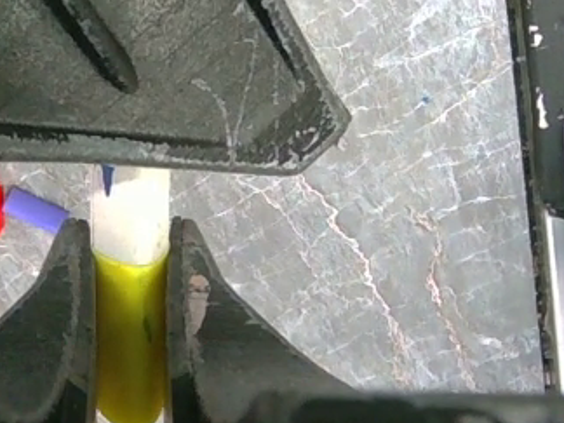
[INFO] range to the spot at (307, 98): 4.6 in.
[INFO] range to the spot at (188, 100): 4.1 in.
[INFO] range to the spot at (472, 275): 14.3 in.
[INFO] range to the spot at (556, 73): 12.2 in.
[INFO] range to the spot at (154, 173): 4.5 in.
